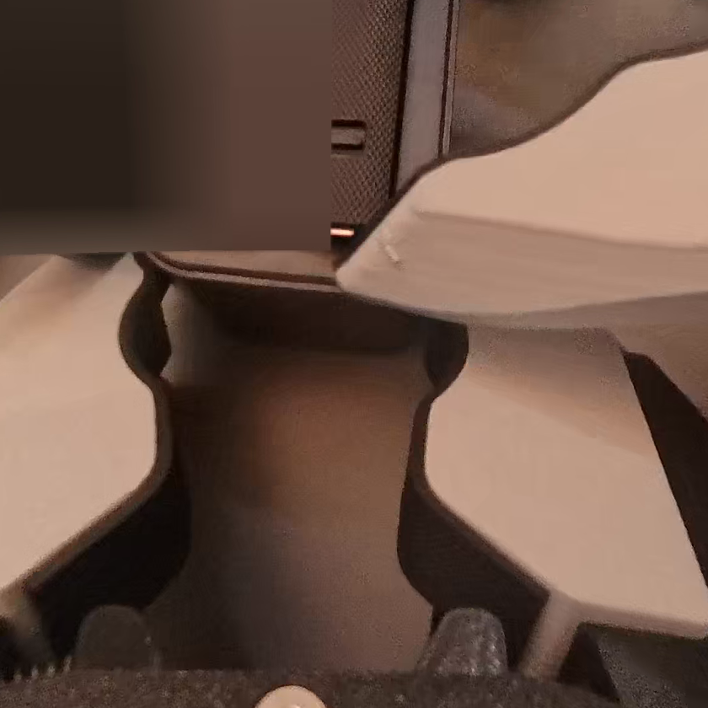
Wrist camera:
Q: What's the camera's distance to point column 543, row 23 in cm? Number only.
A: 16
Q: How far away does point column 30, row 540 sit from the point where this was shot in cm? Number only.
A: 7
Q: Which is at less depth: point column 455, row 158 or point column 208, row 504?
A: point column 455, row 158
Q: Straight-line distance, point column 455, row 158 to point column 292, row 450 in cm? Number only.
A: 8
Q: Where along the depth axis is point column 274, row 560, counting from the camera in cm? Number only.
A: 14
